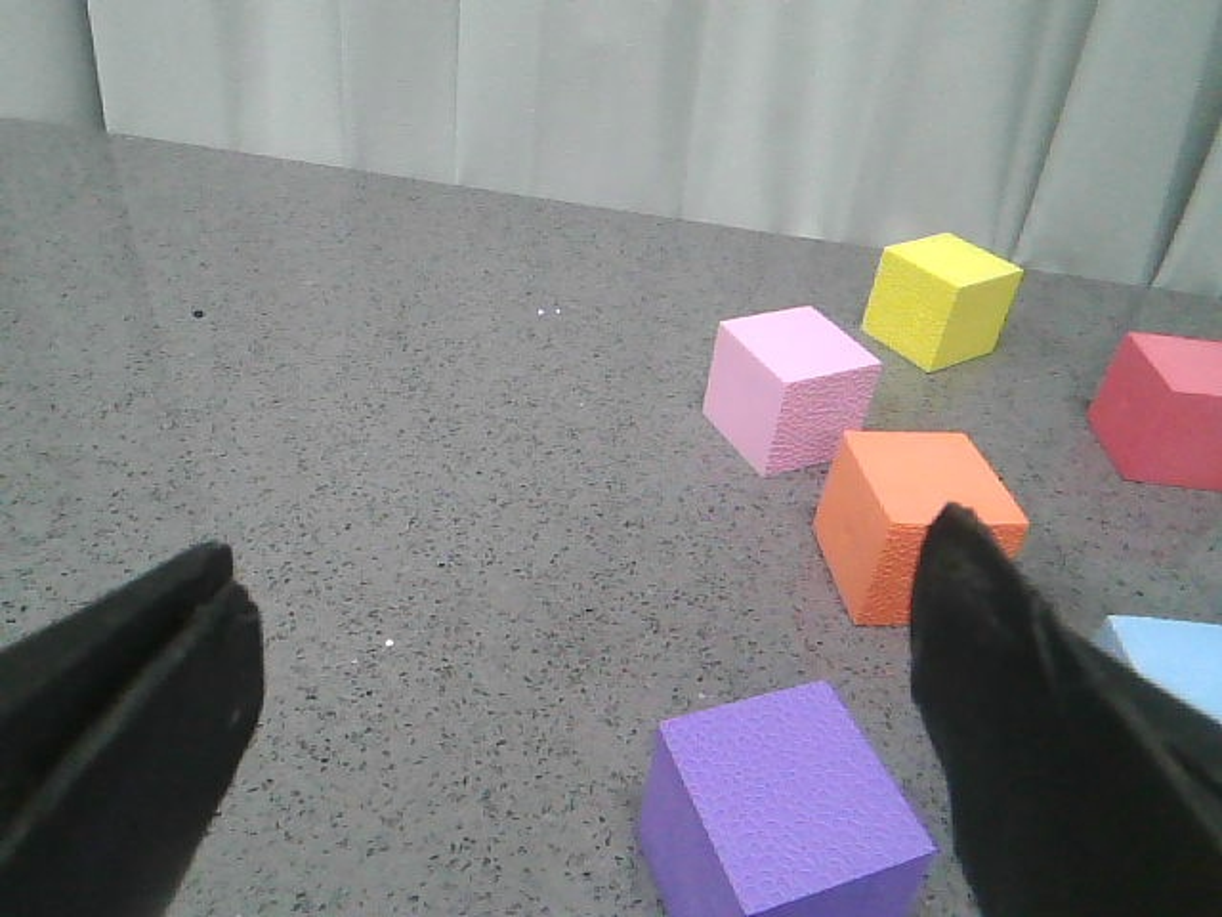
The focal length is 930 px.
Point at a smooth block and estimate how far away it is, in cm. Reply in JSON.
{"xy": [774, 812], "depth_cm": 26.4}
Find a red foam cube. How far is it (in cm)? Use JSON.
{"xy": [1156, 411], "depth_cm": 49.2}
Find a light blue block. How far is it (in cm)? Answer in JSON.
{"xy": [1173, 654], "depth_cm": 33.0}
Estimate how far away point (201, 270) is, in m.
0.60
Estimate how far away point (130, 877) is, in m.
0.07
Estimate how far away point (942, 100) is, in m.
0.67
